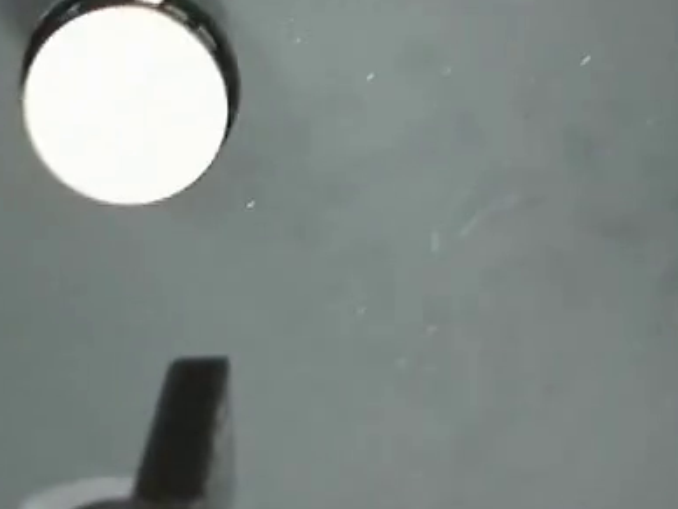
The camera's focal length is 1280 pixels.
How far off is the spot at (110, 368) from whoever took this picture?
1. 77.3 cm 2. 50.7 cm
2.
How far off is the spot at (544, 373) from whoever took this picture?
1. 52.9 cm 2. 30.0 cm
1.
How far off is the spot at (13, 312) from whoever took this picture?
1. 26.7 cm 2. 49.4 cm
2.
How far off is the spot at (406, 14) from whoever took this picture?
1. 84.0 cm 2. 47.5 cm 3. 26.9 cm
2.
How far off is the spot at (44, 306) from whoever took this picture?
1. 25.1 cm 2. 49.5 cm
2.
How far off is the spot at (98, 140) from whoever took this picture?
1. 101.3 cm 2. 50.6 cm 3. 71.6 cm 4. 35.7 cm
4.
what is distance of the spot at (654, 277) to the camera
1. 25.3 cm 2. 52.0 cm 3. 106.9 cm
2.
